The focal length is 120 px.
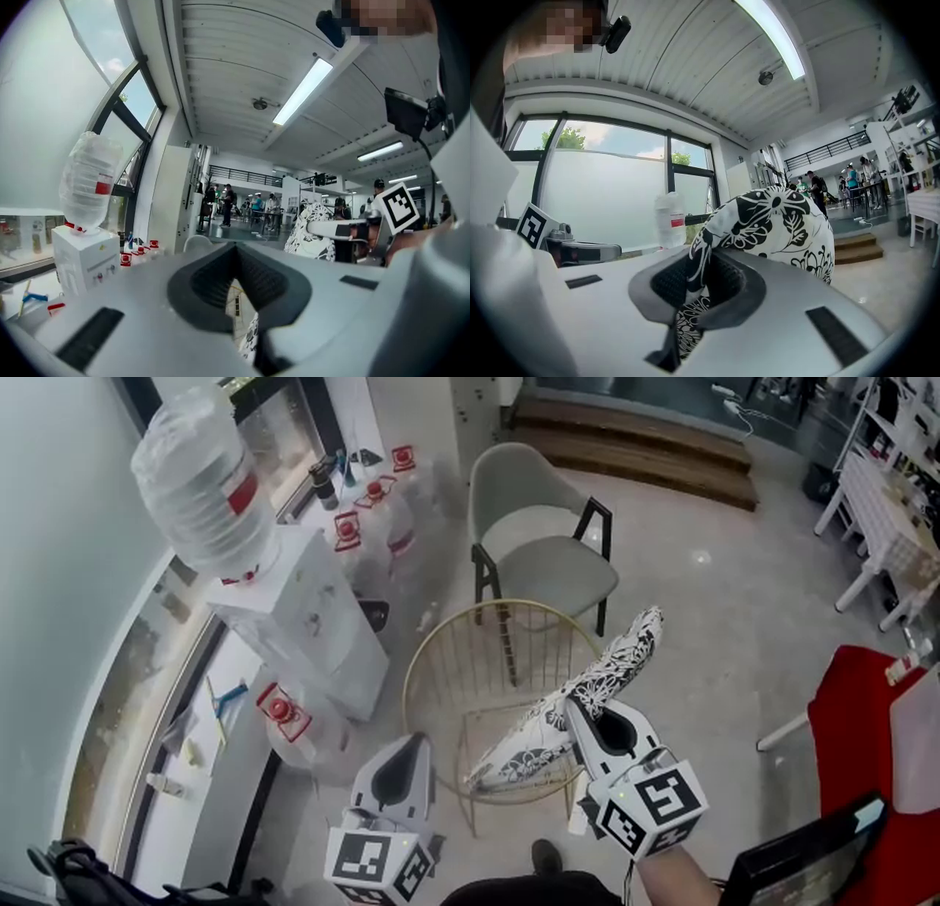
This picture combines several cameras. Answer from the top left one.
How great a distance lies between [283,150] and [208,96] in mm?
2395

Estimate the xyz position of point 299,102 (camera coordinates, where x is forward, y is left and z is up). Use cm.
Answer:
(122.2, -83.3, 111.3)

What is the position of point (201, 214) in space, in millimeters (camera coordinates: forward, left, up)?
(3067, 866, -693)

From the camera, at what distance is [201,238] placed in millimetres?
1084

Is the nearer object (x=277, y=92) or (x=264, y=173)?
(x=277, y=92)

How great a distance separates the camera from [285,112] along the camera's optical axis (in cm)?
145.1

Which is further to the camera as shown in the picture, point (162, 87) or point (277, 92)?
point (277, 92)

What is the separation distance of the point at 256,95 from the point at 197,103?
3.548ft

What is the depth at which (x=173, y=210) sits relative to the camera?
4.839 ft

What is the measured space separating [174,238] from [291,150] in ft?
11.231

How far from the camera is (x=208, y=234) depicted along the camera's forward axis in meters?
2.961

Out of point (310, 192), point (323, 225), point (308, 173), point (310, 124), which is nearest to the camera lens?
point (323, 225)

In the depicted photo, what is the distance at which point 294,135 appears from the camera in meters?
2.481

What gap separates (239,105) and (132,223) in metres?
2.550

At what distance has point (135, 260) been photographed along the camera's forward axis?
837mm

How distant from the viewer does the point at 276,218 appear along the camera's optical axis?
4.107 meters

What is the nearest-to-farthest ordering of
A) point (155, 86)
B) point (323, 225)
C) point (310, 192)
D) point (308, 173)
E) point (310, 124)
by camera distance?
point (323, 225) → point (155, 86) → point (310, 124) → point (310, 192) → point (308, 173)

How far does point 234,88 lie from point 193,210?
2.312m

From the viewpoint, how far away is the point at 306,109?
1.666 m

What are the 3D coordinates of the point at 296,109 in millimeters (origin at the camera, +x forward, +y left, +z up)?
(1354, -846, 1092)

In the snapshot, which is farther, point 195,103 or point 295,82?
point 195,103

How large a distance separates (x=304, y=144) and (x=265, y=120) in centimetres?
136.3

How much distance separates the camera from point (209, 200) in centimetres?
326.3
